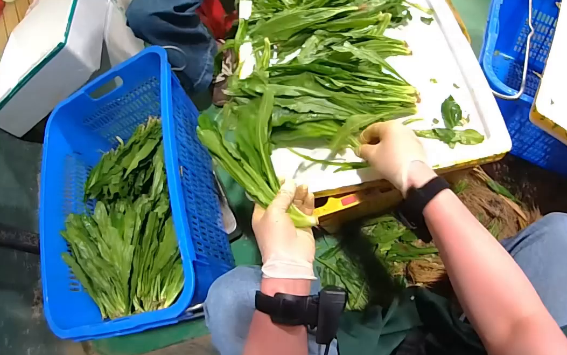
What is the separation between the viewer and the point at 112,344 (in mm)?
875

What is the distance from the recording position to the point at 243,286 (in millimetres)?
410

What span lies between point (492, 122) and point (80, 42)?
41.66 inches

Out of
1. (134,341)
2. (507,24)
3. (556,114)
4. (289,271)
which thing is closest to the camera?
(289,271)

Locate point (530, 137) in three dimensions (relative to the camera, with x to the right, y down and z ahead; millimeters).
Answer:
(577, -96, 617)

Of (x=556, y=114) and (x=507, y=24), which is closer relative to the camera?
(x=556, y=114)

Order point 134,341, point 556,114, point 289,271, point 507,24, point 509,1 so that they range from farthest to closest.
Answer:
point 134,341, point 507,24, point 509,1, point 556,114, point 289,271

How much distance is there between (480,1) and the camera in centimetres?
104.6

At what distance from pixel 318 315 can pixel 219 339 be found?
14.8 centimetres

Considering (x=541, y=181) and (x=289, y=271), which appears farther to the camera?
(x=541, y=181)

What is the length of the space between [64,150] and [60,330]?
49.0 centimetres

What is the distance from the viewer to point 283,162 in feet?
1.75

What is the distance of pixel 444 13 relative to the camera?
56.7 cm

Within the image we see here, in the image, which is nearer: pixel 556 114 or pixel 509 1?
pixel 556 114

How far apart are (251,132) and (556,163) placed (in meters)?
0.79

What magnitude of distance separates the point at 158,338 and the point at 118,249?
1.276ft

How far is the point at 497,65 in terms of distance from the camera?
0.84 meters

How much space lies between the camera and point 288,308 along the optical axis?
353 mm

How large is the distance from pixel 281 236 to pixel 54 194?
684 millimetres

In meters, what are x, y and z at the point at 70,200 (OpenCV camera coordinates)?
(-0.573, 0.059, 0.751)

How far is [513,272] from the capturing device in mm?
287

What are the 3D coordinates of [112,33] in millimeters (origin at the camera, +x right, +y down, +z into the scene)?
(-656, -530, 1037)

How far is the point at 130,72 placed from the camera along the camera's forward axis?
74.8 centimetres
